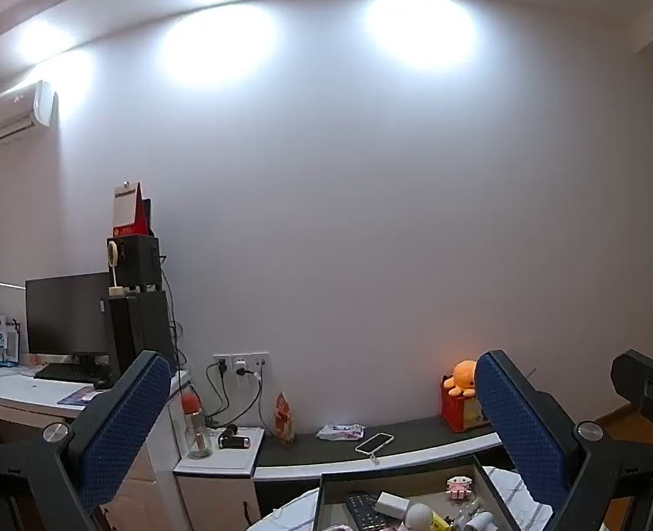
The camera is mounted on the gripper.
Depth check: which is nearer the camera, the surface at column 383, row 100 or the white charger at pixel column 393, row 503?
The white charger at pixel column 393, row 503
Depth check: which is nearer the camera, the surface at column 493, row 319 or the surface at column 409, row 494?
The surface at column 409, row 494
Depth check: which is nearer the camera, the surface at column 195, row 454 or the surface at column 516, row 9?
The surface at column 195, row 454
Give me the direct distance from the white charger at pixel column 393, row 503 to the surface at column 383, row 100. No need to be exact.
1.5 metres
At what distance from the camera does the surface at column 332, row 367 appear? No need to be exact.
1.5 metres
What depth would a depth sensor at the camera report for the surface at column 525, row 172? No need to be exact.
1.5 metres
